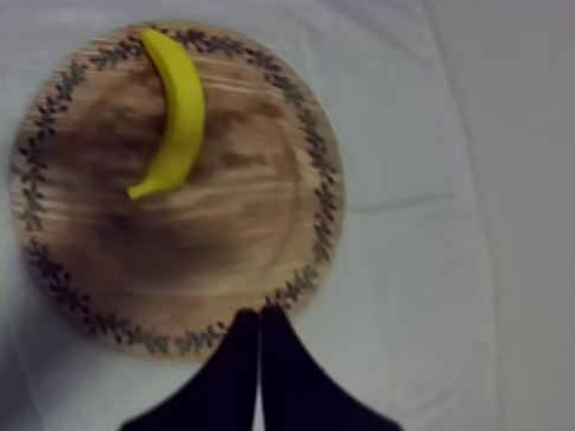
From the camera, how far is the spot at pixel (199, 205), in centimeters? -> 39.6 centimeters
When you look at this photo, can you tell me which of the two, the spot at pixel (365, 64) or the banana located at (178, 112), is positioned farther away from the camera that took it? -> The spot at pixel (365, 64)
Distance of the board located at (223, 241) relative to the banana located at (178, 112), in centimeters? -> 11.9 centimeters
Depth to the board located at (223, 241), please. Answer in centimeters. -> 40.2 centimeters
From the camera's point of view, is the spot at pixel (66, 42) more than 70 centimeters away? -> Nope
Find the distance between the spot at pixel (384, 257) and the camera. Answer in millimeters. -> 480 millimeters
